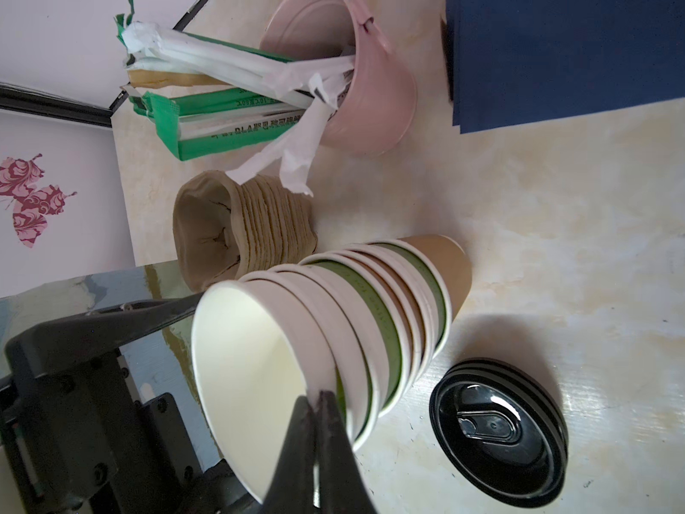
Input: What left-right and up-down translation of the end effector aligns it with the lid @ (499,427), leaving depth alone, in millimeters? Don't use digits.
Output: One hundred forty-four millimetres to the right, one hundred thirty-four millimetres down.
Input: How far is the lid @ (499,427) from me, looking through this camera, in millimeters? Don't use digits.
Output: Two hundred twenty-nine millimetres.
